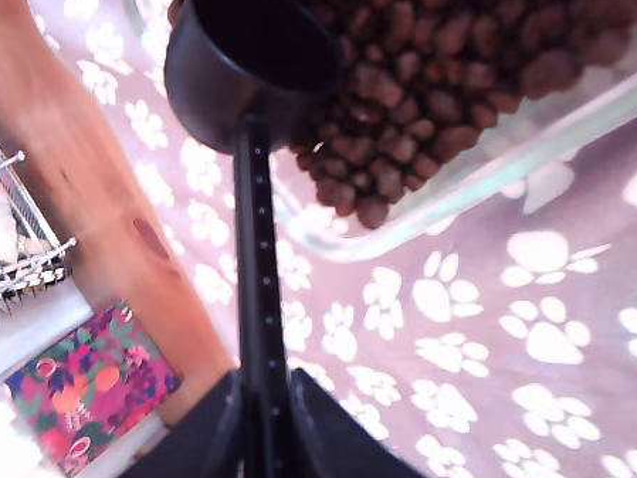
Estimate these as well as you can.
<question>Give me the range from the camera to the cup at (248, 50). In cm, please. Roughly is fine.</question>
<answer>17cm</answer>
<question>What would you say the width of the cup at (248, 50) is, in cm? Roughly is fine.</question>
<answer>4cm</answer>
